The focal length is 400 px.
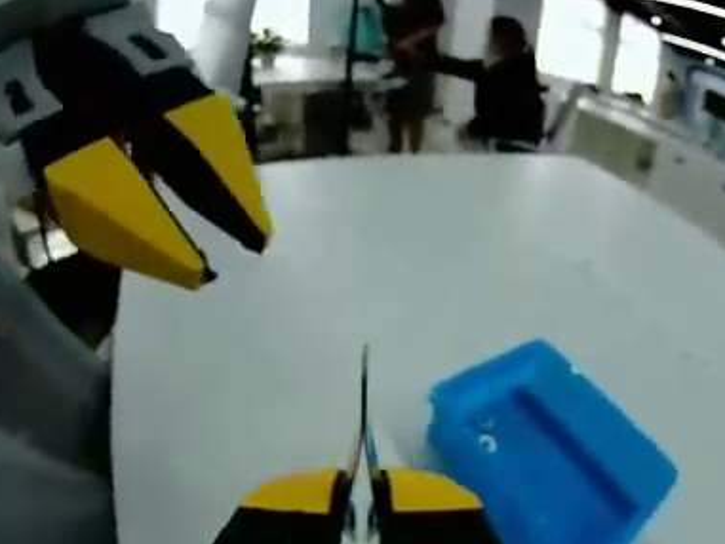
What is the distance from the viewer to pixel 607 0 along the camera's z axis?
3855 mm

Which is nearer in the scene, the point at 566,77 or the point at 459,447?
the point at 459,447

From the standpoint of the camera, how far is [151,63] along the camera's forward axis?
0.345 feet

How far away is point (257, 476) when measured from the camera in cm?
25.0

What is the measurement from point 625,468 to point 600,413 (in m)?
0.05

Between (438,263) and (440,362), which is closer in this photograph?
(440,362)

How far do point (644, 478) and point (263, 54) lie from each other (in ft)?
10.57

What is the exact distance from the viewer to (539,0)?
10.356 ft

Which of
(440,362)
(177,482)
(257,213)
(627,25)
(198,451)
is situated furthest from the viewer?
(627,25)

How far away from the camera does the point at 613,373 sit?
1.156ft

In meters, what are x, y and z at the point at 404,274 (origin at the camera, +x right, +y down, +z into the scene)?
(0.049, 0.004, 0.473)

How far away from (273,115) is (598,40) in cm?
461.4

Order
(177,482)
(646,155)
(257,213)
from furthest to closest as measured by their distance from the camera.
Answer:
(646,155)
(177,482)
(257,213)

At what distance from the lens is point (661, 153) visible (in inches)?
80.14

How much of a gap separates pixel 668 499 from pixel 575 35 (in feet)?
18.43

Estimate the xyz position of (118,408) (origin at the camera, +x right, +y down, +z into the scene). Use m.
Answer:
(-0.201, 0.113, 0.277)

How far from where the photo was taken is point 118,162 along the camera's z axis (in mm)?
87

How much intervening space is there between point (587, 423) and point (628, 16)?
637.8 cm

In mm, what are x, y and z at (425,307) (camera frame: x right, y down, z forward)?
(67, 38, 425)

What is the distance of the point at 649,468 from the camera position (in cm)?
21.7

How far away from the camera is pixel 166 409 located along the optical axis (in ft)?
0.93

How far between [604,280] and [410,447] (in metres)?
0.40

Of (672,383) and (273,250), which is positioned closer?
(672,383)
